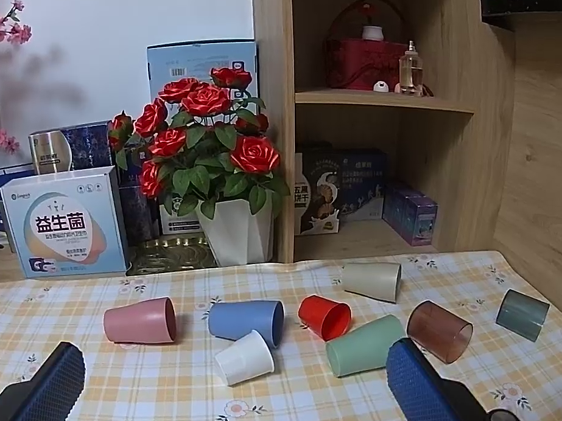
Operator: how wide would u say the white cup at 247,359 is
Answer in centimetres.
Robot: Approx. 7.1 cm
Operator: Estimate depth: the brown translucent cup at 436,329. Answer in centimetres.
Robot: Approx. 48.3 cm
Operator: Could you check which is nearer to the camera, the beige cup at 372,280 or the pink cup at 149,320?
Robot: The pink cup
